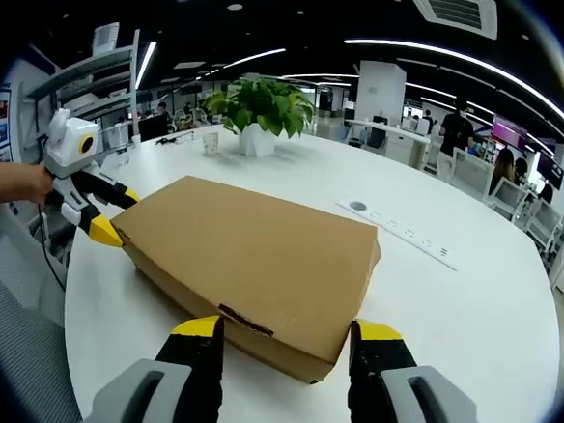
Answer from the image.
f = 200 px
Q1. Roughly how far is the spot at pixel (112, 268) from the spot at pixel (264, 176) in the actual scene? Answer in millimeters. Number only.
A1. 437

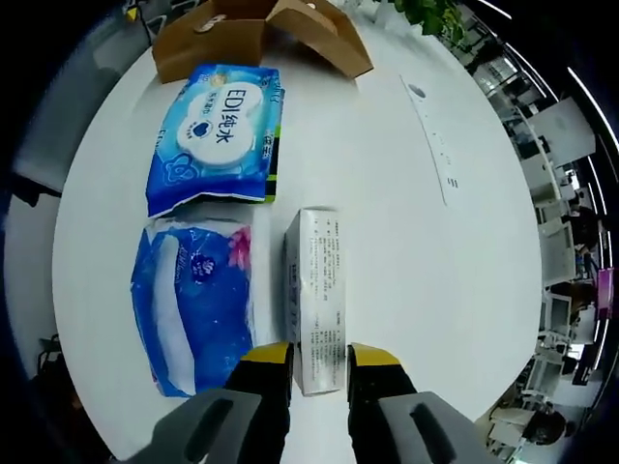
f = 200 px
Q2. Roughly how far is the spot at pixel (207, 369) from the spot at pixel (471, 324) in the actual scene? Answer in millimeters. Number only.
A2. 328

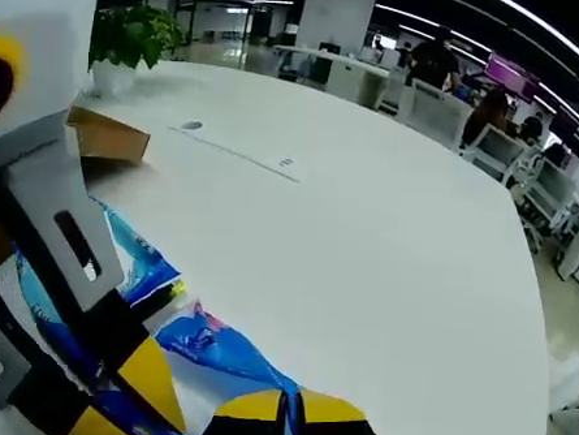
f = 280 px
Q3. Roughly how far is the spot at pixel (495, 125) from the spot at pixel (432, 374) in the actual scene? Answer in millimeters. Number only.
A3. 2223

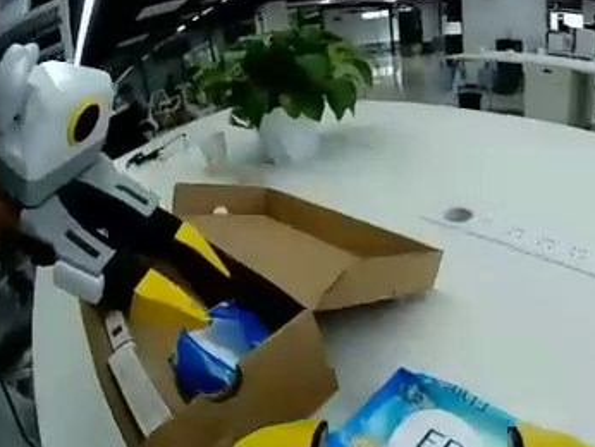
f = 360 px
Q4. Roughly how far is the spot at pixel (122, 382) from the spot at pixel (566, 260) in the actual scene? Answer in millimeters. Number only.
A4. 456

